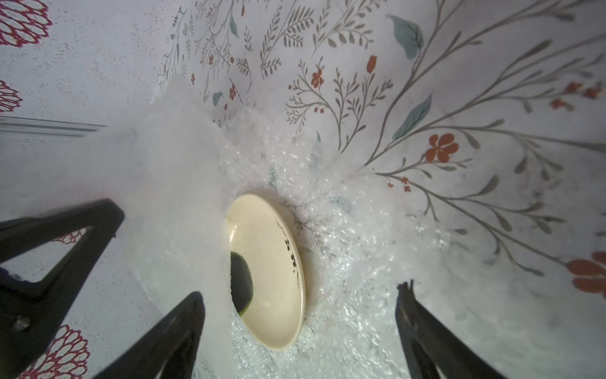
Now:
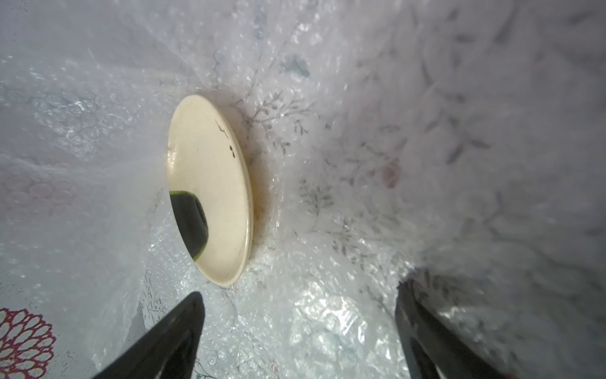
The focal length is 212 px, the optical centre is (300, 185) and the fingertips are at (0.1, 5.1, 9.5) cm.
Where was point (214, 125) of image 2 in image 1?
[273, 220]
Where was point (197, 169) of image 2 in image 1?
[249, 240]
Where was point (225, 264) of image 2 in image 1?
[273, 331]
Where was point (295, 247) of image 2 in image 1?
[337, 339]
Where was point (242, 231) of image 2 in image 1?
[289, 309]
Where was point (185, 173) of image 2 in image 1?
[234, 239]
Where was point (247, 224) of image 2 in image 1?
[299, 308]
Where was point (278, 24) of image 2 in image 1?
[332, 169]
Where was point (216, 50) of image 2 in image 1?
[275, 166]
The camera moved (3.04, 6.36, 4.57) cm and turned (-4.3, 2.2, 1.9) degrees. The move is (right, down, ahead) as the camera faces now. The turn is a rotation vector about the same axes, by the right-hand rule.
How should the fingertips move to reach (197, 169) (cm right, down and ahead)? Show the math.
Match in image 1: (249, 240)
Lens distortion: small, but non-square pixels can throw off triangulation
Estimated depth ≈ 20.9 cm
Right of the camera = (x − centre x) × depth / focal length = (197 − 300) × 20.9 / 212 = -10.2 cm
Down from the camera = (y − centre y) × depth / focal length = (169 − 185) × 20.9 / 212 = -1.6 cm
From the fingertips = (right, down, depth) − fingertips = (-10.2, -1.6, 20.9) − (0.1, 5.1, 9.5) = (-10.3, -6.7, 11.4) cm
Would the fingertips close on that exact spot? no
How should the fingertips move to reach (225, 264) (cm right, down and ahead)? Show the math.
Match in image 1: (273, 331)
Lens distortion: small, but non-square pixels can throw off triangulation
Estimated depth ≈ 19.5 cm
Right of the camera ≈ -6.9 cm
Down from the camera ≈ 6.7 cm
From the fingertips = (right, down, depth) − fingertips = (-6.9, 6.7, 19.5) − (0.1, 5.1, 9.5) = (-7.0, 1.6, 10.0) cm
Would the fingertips close on that exact spot? no
